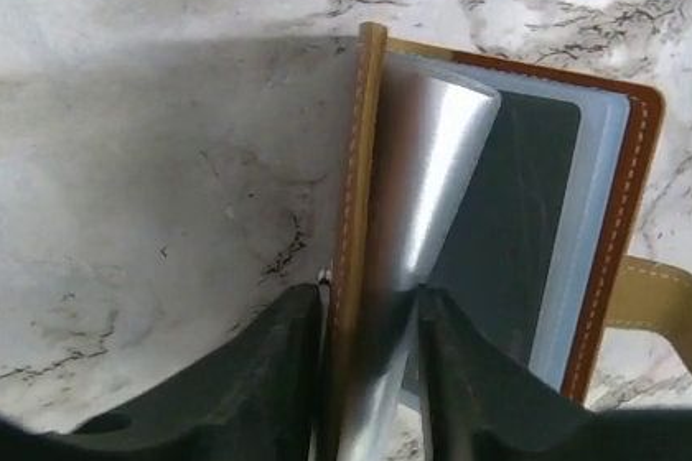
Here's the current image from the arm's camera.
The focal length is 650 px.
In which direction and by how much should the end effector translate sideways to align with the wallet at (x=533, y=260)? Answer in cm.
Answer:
right: 3.8cm
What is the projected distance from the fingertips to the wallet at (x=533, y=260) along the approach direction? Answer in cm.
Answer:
0.7cm
